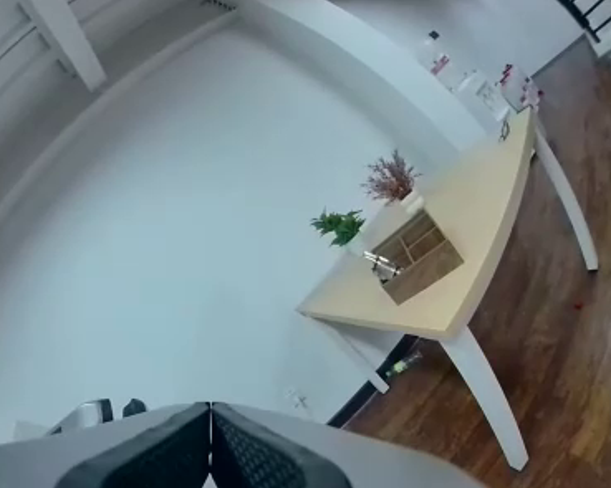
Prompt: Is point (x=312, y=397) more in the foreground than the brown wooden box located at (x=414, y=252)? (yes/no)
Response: No.

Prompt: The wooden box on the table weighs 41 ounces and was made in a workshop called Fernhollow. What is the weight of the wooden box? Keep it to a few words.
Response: 41 ounces

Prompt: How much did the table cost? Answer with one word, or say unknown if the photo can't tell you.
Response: Unknown

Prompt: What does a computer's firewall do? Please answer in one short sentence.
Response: A firewall monitors network traffic and blocks connections that its rules don't allow.

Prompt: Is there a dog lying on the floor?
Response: No, there's no dog.

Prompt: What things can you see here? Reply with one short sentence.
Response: I can see a table with white legs, a wooden box with compartments, a green plant, a reddish plant, a bottle on the floor and a black gripper.

